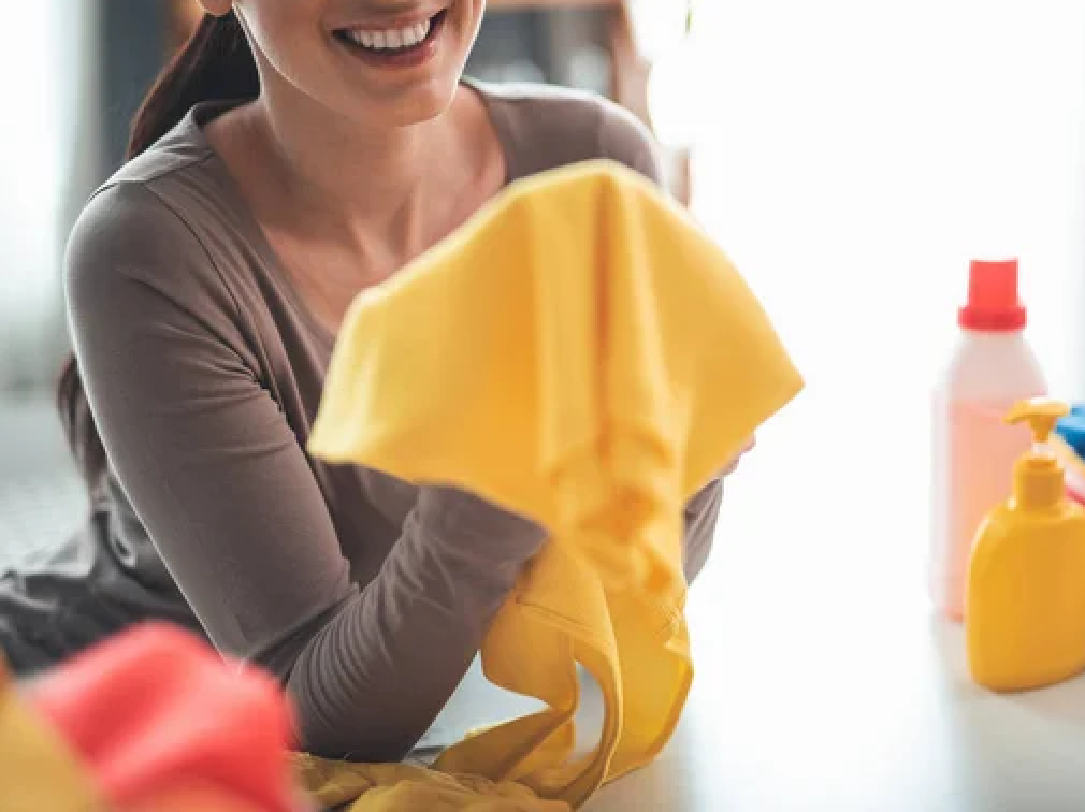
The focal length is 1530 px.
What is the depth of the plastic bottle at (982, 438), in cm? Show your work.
Edges: (1019, 266), (932, 590)
Physical span ≈ 22.2 cm
Span in the image = √((1019 - 932)² + (590 - 266)²) = 335 px
Distance = focal length · physical span / span in the image = 1530 · 22.2 / 335 = 101.4 cm
